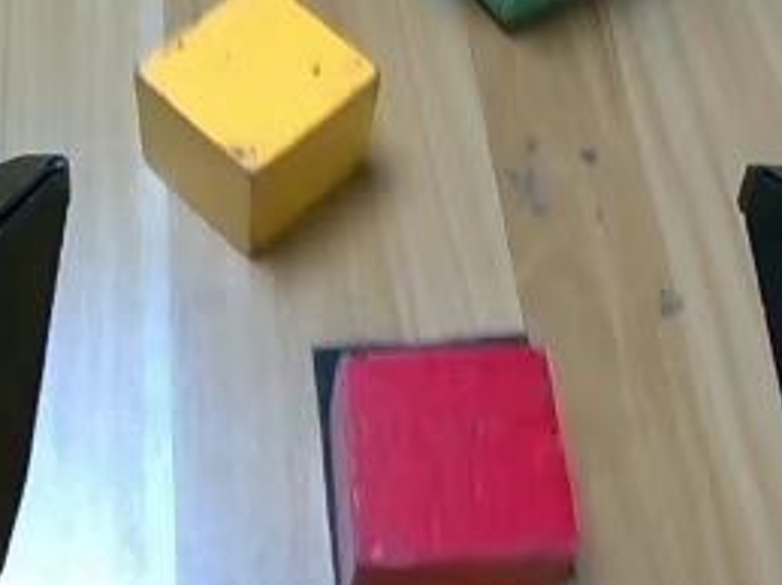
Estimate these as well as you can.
How much jaw opening does the yellow block at (252,101) require? No need to be exact. Spell it out.
Answer:
Five centimetres.
Which is closer to where the photo was taken from, the yellow block at (252,101) or the red block at (448,453)?
Answer:
The red block.
Let me check the distance from the red block at (448,453) to the yellow block at (252,101). No need to be exact. Spell it out.
Answer:
Nine centimetres.
